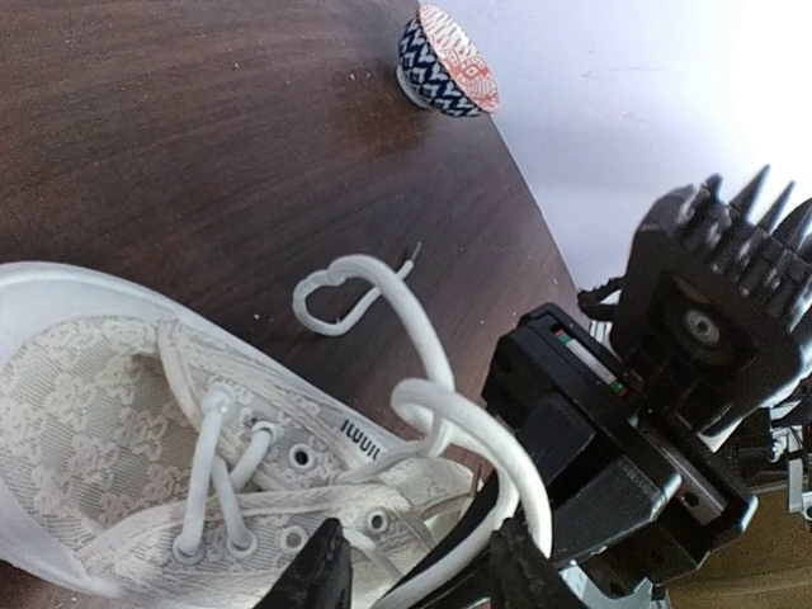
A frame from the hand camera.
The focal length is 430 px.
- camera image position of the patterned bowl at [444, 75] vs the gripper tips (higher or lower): higher
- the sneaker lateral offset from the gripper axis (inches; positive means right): -3.2
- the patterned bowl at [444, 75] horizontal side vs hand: right
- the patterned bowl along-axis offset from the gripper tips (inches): 10.8
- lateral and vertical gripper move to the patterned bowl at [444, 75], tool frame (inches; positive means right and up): 0.7, 5.3
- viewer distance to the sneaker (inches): 4.0
